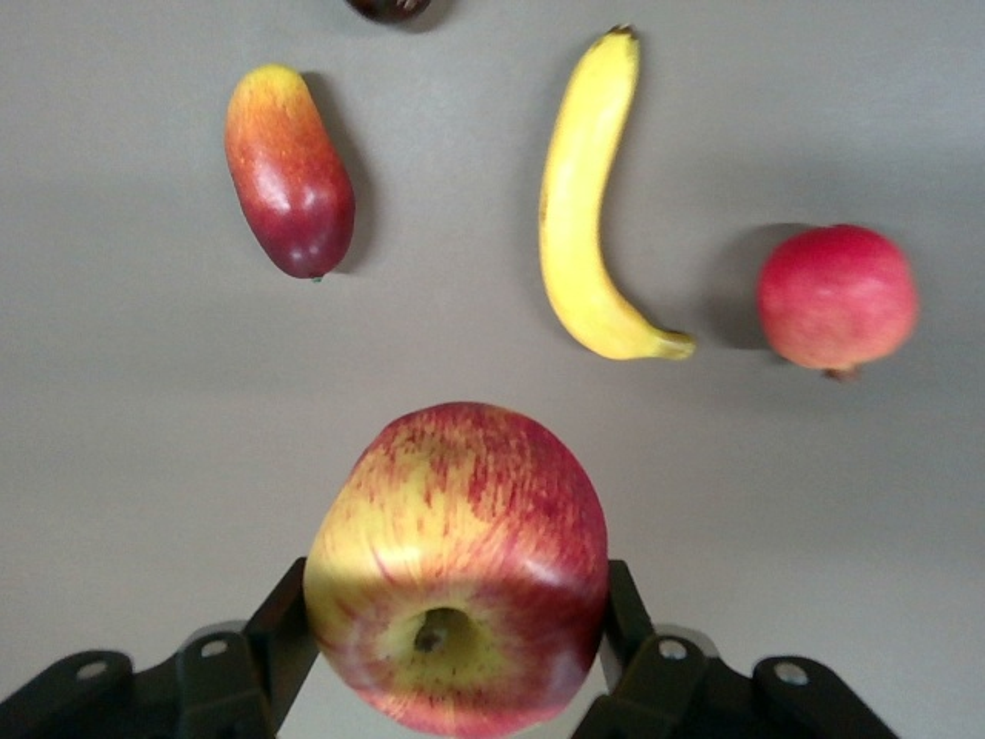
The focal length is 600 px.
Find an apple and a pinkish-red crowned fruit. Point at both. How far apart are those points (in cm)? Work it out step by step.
Apple: at (456, 570), depth ~ 11.6 cm
Pinkish-red crowned fruit: at (836, 296), depth ~ 29.5 cm
Difference in the image plane ~ 19.3 cm
Depth difference = 29.5 - 11.6 = 17.9 cm
Distance = sqrt(difference in the image plane**2 + depth difference**2) = sqrt(19.3**2 + 17.9**2) = 26.3 cm
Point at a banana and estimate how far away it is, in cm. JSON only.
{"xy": [590, 307], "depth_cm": 35.4}
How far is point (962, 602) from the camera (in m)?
0.421
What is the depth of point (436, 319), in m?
0.411
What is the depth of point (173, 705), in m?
0.102
